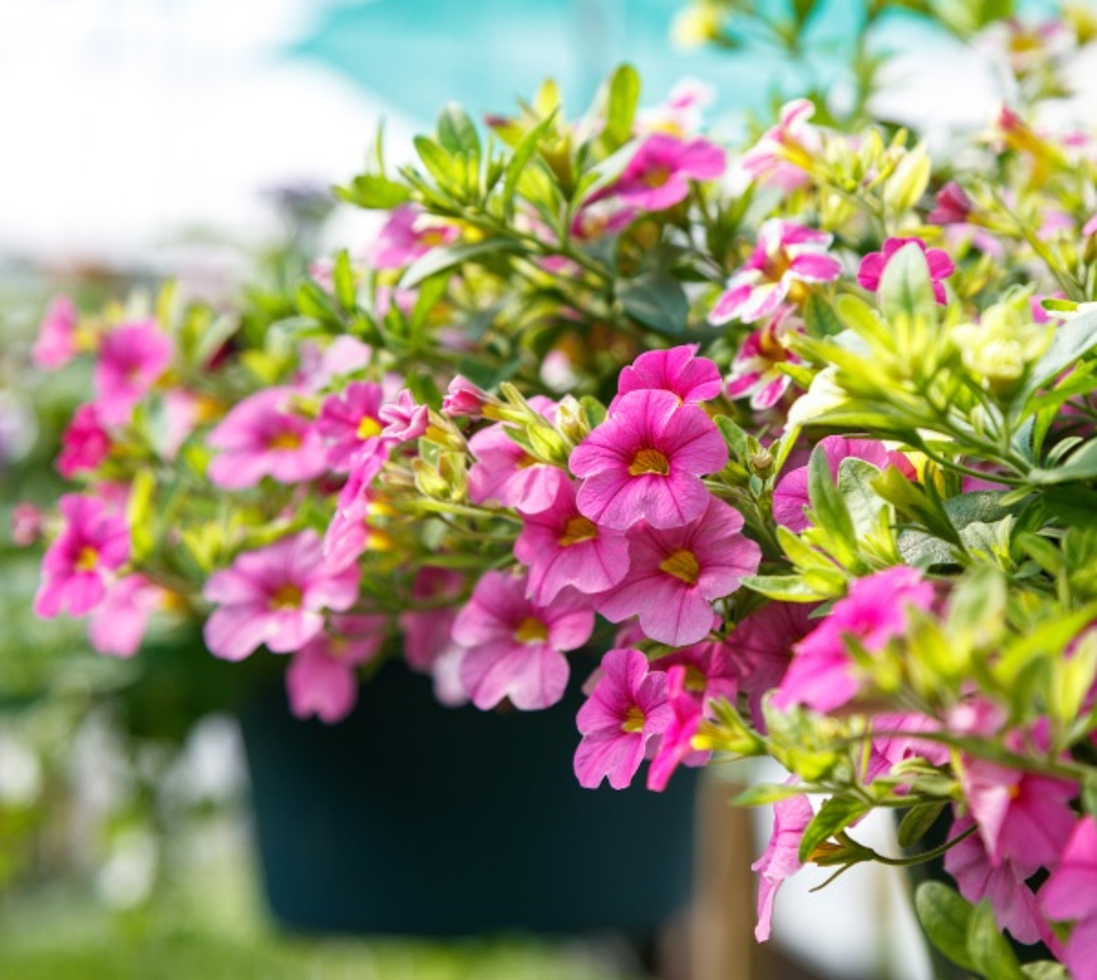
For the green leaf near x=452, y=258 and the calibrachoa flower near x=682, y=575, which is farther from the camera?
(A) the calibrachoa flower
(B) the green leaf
B
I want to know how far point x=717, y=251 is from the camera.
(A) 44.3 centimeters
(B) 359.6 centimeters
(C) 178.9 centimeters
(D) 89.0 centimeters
A
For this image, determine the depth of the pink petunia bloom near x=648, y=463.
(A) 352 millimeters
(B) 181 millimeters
A
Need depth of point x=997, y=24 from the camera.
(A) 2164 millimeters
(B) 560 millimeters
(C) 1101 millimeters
B
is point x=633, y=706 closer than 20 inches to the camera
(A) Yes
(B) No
A
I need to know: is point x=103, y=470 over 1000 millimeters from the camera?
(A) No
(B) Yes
A
